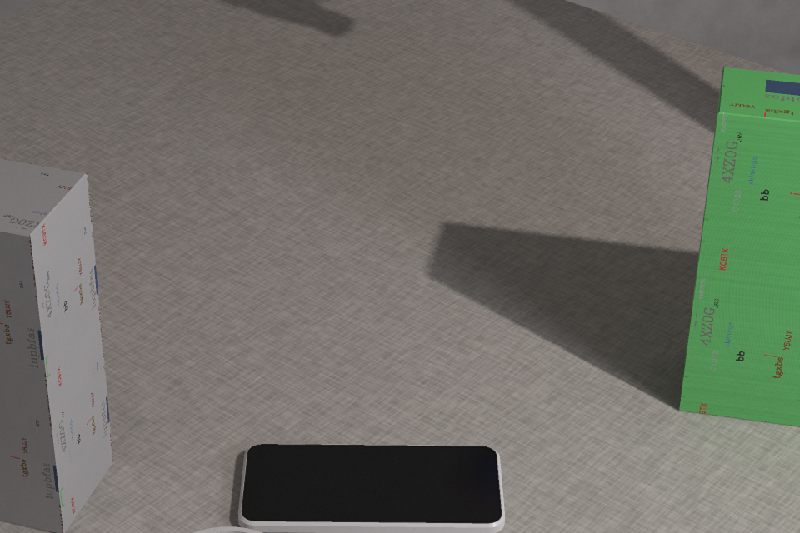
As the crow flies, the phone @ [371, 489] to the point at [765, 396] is twenty-six centimetres.
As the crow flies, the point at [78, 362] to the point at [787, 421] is forty-four centimetres.
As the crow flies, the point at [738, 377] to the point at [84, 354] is forty centimetres.
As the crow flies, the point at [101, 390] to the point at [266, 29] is sixty-two centimetres.
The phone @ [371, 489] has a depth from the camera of one hundred four centimetres.
